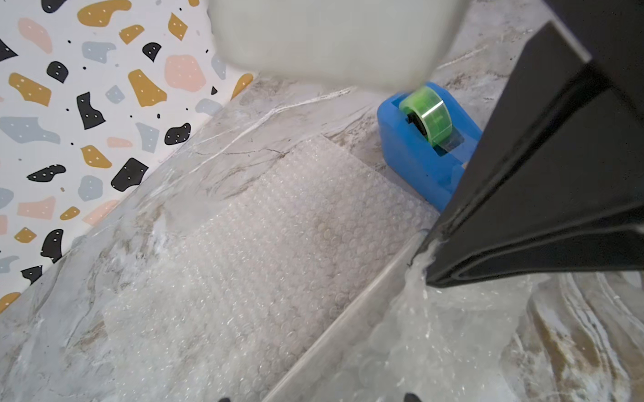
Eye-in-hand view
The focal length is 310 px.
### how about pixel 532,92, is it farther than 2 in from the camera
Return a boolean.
true

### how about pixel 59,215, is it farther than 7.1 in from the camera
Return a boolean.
true

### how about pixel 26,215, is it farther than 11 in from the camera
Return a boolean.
true

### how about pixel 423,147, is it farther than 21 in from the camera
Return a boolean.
false

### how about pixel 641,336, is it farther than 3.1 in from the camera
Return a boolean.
true

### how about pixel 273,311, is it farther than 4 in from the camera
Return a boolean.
true

